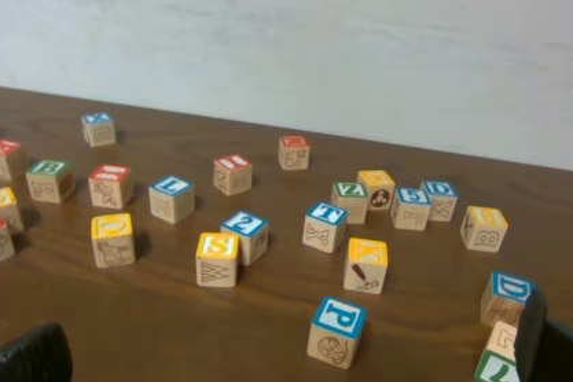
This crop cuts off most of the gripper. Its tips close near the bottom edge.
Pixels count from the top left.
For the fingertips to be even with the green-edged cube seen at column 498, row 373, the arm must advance 6 in.
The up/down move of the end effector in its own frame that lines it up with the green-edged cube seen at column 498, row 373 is 6 in down.
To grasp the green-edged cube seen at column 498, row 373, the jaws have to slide right.
